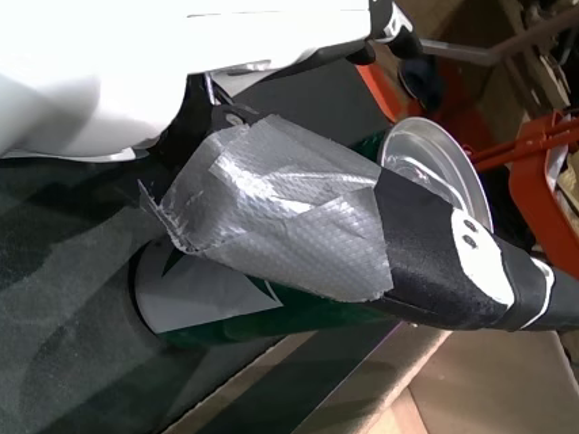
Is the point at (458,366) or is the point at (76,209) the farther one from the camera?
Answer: point at (458,366)
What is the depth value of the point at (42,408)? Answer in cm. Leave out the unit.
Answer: 18.7
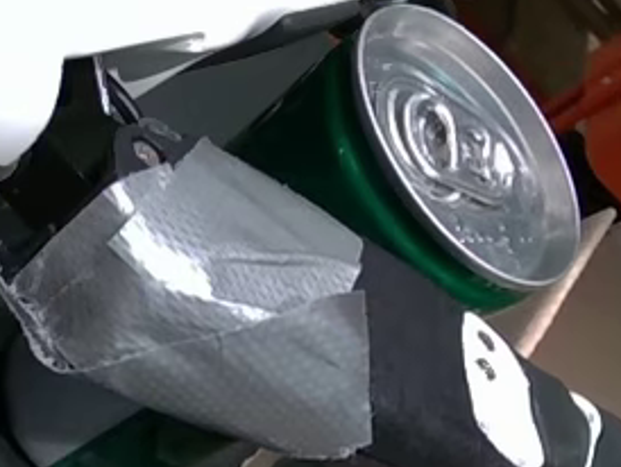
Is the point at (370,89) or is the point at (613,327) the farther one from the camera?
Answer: point at (613,327)
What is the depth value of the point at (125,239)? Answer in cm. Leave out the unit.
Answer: 9.7
